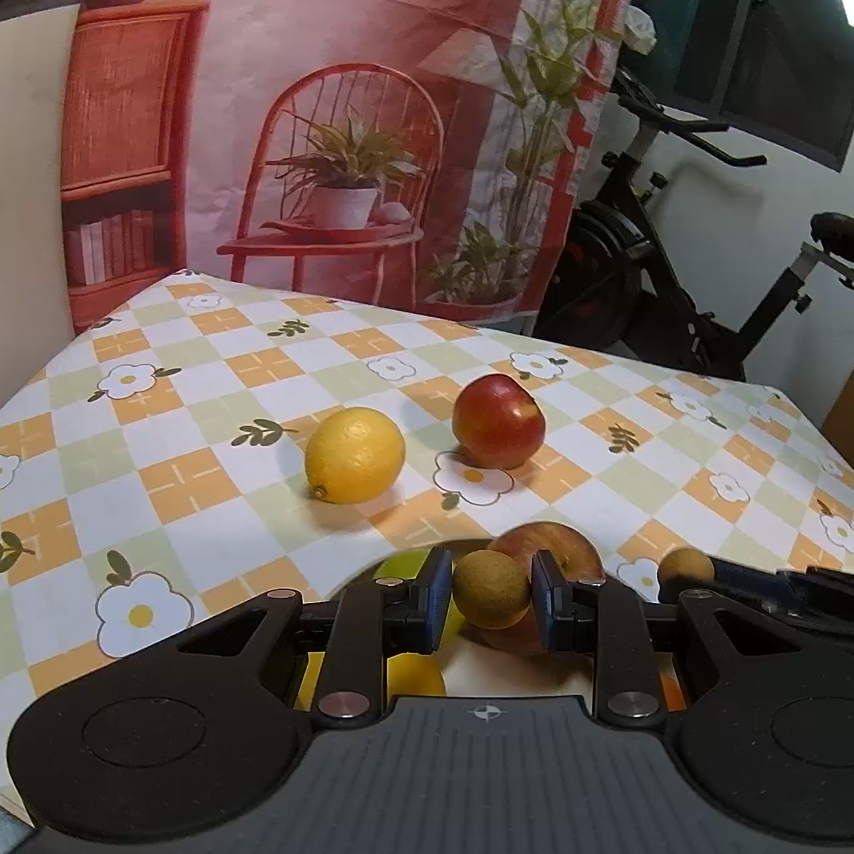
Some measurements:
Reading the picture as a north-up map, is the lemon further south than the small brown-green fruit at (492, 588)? no
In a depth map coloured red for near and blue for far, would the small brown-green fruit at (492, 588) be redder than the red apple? yes
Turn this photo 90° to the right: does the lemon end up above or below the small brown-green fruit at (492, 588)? above
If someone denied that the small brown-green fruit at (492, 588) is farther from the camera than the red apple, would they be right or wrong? right
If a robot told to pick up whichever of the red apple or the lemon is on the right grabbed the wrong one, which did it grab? the lemon
